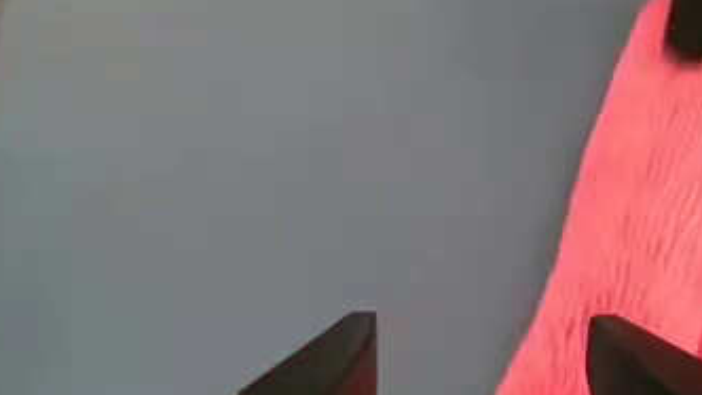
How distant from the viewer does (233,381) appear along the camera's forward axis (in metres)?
0.232

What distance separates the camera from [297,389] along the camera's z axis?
0.075 metres

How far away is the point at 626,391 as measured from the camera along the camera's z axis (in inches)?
3.31

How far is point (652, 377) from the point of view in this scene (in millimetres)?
77
